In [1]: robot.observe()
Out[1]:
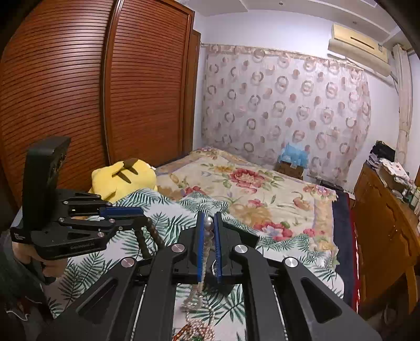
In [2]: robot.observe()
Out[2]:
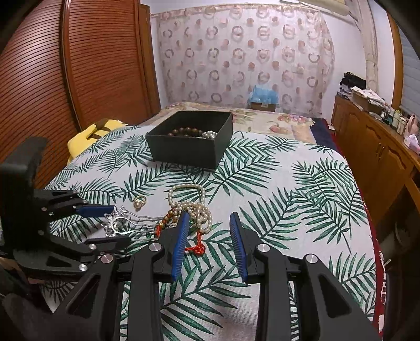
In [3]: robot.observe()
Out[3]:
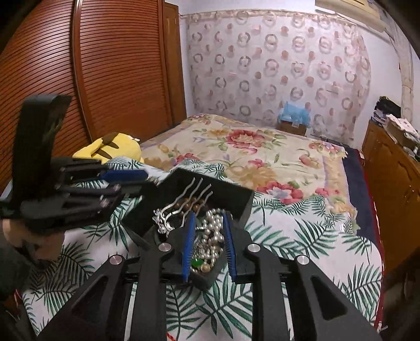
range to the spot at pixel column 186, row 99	84.1 inches
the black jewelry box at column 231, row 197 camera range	8.8 inches
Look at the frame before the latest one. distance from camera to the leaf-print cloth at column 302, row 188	8.4 inches
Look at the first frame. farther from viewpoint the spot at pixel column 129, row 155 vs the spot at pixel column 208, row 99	the spot at pixel column 208, row 99
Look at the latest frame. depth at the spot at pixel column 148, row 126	43.8 inches
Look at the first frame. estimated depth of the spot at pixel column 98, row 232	4.9 inches
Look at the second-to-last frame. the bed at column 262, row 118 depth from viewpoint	45.7 inches
